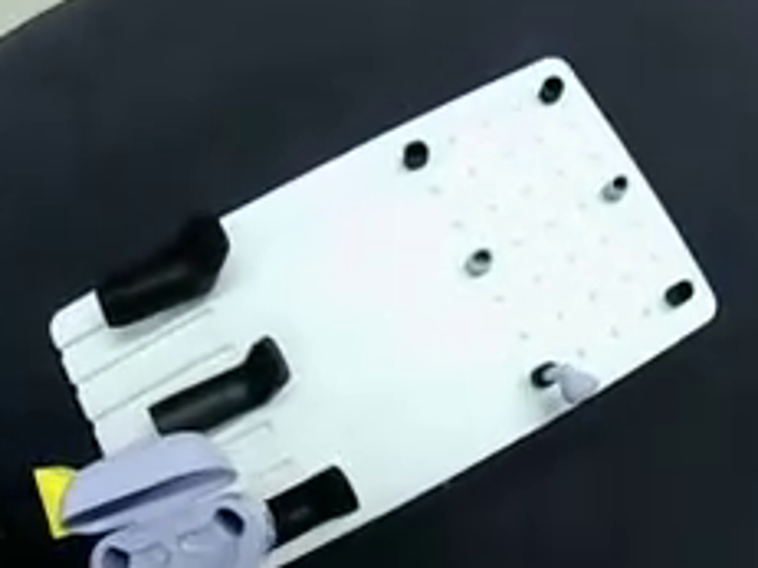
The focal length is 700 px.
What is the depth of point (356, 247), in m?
0.324
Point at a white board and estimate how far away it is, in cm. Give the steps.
Location: (411, 352)
Opposite edges: (300, 178), (464, 471)
Apparent size = sqrt((464 - 300)^2 + (471 - 178)^2) = 336 px
Real size ≈ 15.8 cm
Depth = focal length * real size / apparent size = 700 * 15.8 / 336 = 32.9 cm
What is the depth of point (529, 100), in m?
0.335
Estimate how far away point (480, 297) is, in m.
0.320
